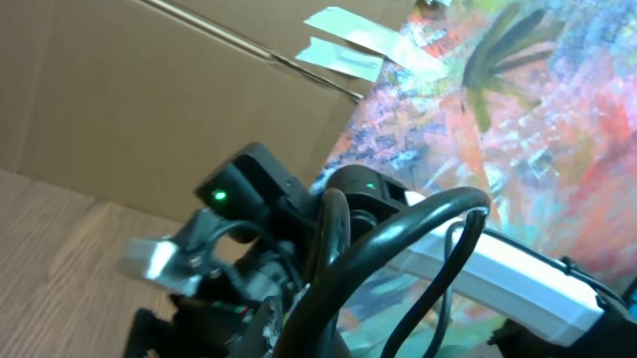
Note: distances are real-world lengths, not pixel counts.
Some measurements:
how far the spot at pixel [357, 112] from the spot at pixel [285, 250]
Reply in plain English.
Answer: 58.6 cm or so.
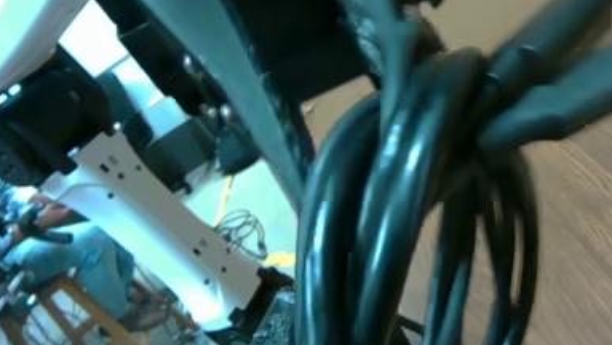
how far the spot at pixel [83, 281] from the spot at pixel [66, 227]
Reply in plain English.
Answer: 18.9 cm or so.
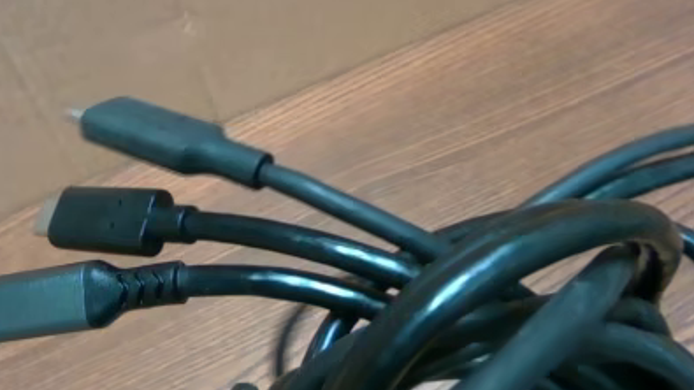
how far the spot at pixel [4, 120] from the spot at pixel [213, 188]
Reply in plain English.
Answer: 19.0 cm or so.
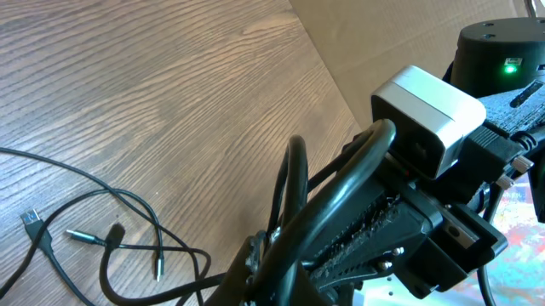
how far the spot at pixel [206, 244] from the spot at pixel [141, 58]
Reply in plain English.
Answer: 29.7 cm or so.
